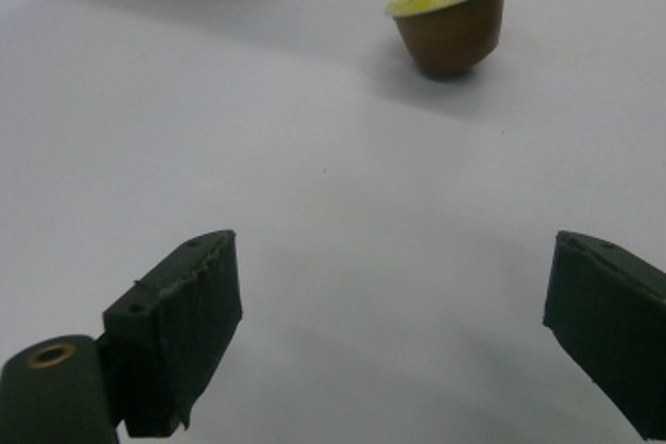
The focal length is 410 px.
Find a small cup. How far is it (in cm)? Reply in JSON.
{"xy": [447, 32], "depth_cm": 15.7}
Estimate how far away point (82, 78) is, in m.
0.194
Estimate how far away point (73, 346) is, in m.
0.060
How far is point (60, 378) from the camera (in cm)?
5.4
